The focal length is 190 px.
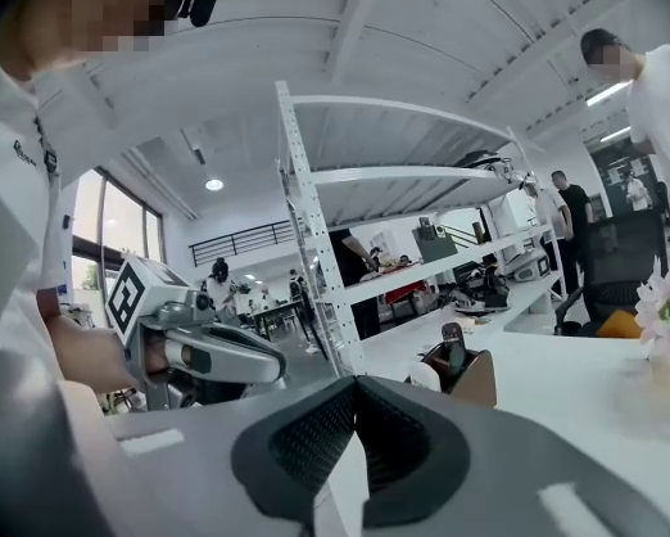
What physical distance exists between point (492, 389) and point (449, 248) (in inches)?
26.11

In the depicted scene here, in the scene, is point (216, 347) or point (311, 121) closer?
point (216, 347)

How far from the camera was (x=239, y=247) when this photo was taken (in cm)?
596.0

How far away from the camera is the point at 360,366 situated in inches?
22.98

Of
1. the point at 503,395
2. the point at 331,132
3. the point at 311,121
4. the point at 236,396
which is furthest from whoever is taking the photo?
the point at 331,132

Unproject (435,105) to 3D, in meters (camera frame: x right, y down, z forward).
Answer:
(1.107, -1.924, 1.717)

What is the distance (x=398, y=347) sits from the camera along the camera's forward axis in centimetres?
89.5

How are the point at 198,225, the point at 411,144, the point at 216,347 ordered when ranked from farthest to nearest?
the point at 198,225
the point at 411,144
the point at 216,347

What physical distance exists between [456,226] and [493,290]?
425.0 cm

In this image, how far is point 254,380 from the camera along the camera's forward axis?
0.147 metres

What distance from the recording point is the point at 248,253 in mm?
5929

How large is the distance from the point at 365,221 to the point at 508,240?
924mm

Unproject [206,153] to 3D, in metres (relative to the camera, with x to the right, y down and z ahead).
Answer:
(-3.055, -2.688, 3.843)

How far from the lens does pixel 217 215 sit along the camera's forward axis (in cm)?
579.3

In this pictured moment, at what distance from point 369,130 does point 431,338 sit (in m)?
1.210

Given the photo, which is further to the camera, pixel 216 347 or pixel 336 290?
pixel 336 290

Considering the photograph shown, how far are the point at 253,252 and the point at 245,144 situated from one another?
121.61 inches

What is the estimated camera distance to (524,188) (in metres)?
0.970

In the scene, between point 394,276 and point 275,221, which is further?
point 275,221

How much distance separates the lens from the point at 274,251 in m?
6.057

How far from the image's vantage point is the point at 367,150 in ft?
3.997

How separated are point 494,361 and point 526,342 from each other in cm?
12.0

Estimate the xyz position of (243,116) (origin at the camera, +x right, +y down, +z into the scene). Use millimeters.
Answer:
(-1906, -3057, 3248)
